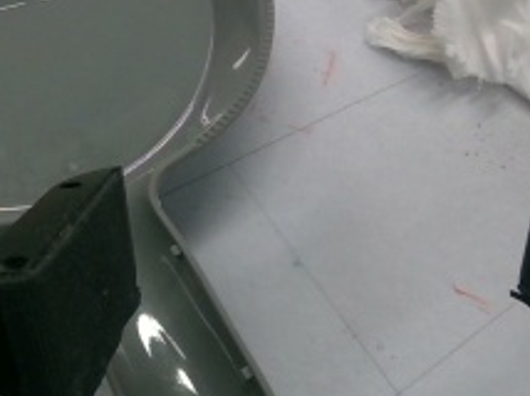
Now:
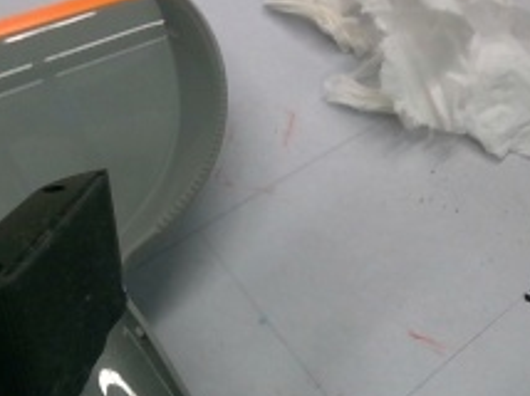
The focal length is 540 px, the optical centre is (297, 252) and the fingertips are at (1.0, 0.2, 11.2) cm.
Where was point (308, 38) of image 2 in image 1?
out of view
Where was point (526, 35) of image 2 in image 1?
out of view
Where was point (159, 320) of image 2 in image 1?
[192, 247]
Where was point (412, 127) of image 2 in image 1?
[460, 77]
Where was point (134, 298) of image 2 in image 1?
[169, 214]
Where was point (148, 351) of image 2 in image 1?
[183, 275]
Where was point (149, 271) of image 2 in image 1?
[176, 200]
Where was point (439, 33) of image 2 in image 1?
out of view
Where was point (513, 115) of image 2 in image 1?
out of view
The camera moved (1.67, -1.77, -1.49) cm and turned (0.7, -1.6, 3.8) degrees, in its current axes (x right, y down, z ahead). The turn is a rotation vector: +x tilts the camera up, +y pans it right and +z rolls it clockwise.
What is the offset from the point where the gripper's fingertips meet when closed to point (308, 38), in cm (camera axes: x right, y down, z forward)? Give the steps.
In image 1: out of view, so can't triangulate
Estimated depth ≈ 24.5 cm
Right of the camera = (x - centre x) × depth / focal length = (308 - 297) × 24.5 / 540 = 0.5 cm
Down from the camera = (y - centre y) × depth / focal length = (38 - 252) × 24.5 / 540 = -9.7 cm
Offset = (right, down, depth) - fingertips = (0.5, -9.7, 24.5) - (1.0, 0.2, 11.2) = (-0.5, -9.9, 13.3) cm
Between the fingers? no
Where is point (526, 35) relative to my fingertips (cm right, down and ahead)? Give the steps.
In image 1: out of view, so can't triangulate
Estimated depth ≈ 21.7 cm
Right of the camera = (x - centre x) × depth / focal length = (526 - 297) × 21.7 / 540 = 9.2 cm
Down from the camera = (y - centre y) × depth / focal length = (35 - 252) × 21.7 / 540 = -8.7 cm
Offset = (right, down, depth) - fingertips = (9.2, -8.7, 21.7) - (1.0, 0.2, 11.2) = (8.2, -8.9, 10.5) cm
Between the fingers? no
